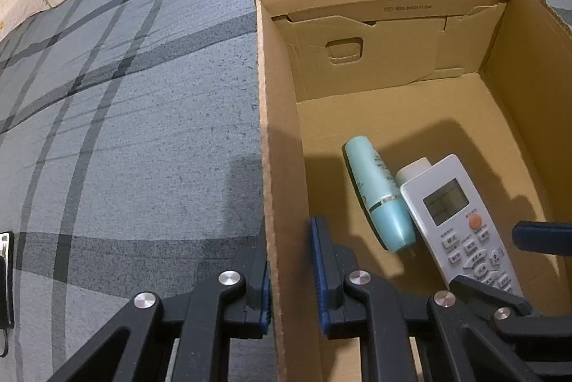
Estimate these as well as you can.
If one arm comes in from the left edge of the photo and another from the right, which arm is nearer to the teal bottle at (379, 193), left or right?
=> Right
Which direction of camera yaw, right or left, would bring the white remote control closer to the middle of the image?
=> Right
